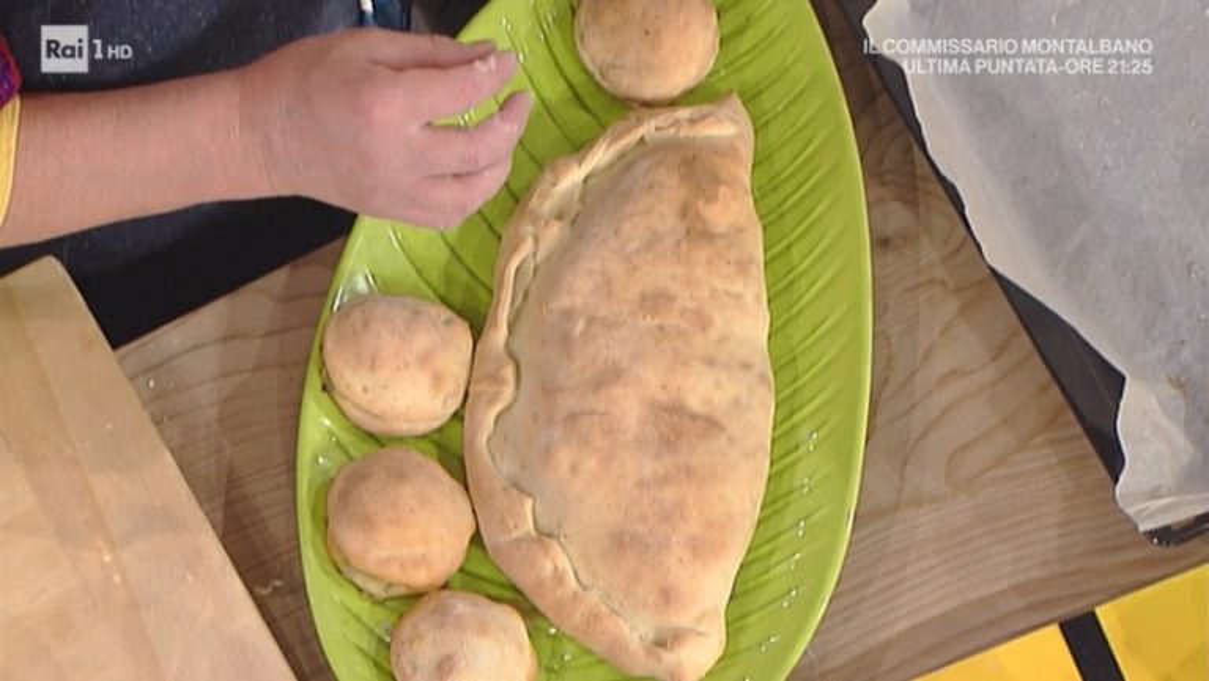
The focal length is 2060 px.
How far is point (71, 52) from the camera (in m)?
1.141
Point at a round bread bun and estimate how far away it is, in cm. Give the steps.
Location: (397, 522)
Edge pixels: (347, 464), (446, 581)
Size in the image = √((446 − 347)² + (581 − 464)²) = 153 px
Real size ≈ 7.7 cm
Depth = focal length × real size / size in the image = 2060 × 7.7 / 153 = 103.7 cm
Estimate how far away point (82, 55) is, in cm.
114.2
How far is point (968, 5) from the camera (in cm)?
108.1
